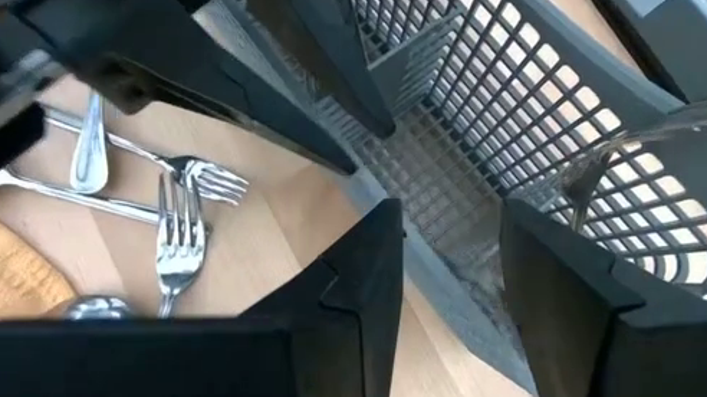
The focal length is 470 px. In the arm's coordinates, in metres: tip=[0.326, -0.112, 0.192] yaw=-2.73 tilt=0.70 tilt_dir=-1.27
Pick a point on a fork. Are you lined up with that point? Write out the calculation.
Fork: at (181, 227)
Where the gripper would land, going straight down: (419, 252)
Gap right in the image ≈ -0.133 m
Gap up in the image ≈ 0.025 m
Image right, in the arm's axes = (cos(yaw), sin(yaw)) = (cos(-2.73), sin(-2.73)) = (-0.916, -0.400)
Image up, in the arm's axes = (-sin(yaw), cos(yaw)) = (0.400, -0.916)
Move = gap right × image right + gap up × image up = -0.133 × (-0.916, -0.400) + 0.025 × (0.400, -0.916) = (0.132, 0.030) m
Goal = tip + move = (0.326, -0.112) + (0.132, 0.030) = (0.458, -0.082) m
Length of the move = √(0.132² + 0.030²) = 0.135 m
Lined up (within 0.02 m)? 0.135 ≥ 0.02, so no
